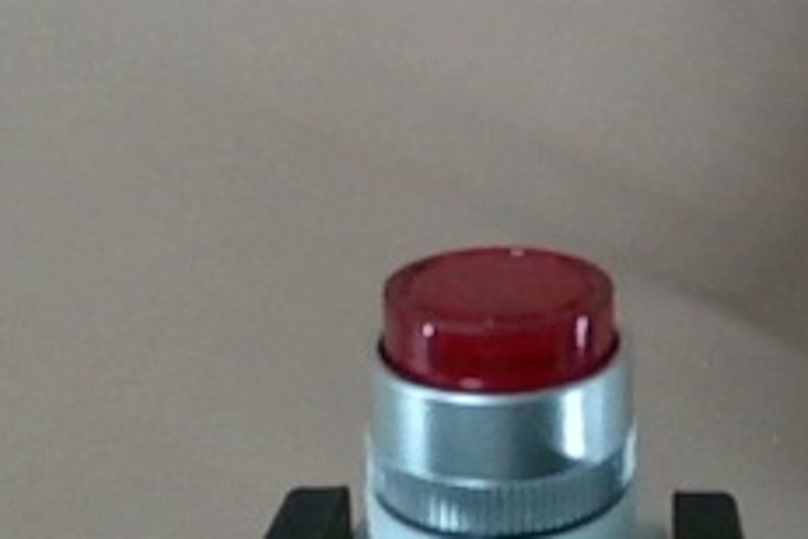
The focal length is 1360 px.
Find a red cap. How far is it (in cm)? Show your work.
Pixel: (498, 316)
Edges: (386, 322), (613, 322)
Size in pixels = 613 - 386 = 227 px
Real size ≈ 2.3 cm
Depth = focal length × real size / size in pixels = 1360 × 2.3 / 227 = 13.8 cm
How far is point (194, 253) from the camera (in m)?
0.480
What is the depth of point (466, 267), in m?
0.146
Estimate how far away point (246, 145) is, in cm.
46.7
